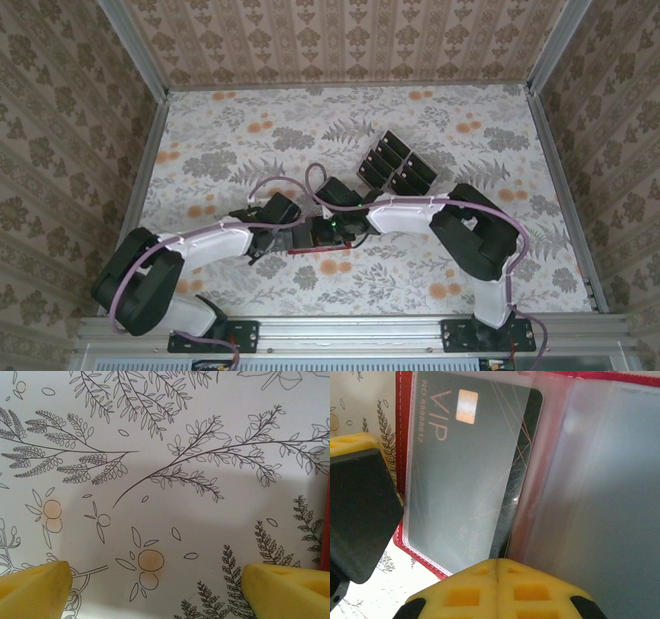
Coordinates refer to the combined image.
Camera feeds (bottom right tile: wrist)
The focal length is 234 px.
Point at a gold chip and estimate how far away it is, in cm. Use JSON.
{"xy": [466, 406], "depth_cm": 8.6}
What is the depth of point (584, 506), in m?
0.076
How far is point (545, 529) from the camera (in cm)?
8.5
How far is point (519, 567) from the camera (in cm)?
8.1
